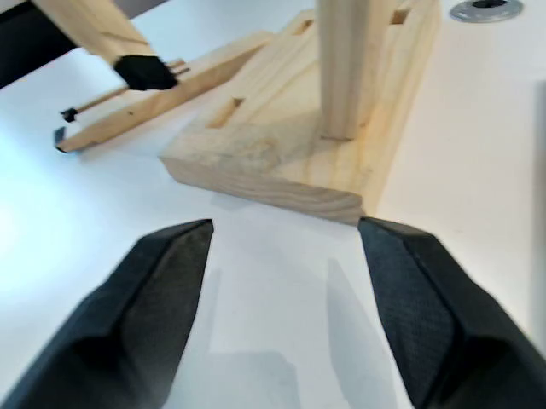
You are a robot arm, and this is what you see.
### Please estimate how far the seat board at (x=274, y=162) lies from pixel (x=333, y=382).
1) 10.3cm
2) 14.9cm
1

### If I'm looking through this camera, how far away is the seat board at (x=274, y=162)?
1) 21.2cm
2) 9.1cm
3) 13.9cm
3

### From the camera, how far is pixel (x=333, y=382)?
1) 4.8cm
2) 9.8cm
2

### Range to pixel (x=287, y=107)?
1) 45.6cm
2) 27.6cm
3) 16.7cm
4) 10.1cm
3

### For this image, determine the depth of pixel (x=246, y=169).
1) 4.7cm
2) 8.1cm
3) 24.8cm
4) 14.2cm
4

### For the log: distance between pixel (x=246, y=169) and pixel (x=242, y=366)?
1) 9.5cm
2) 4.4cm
1

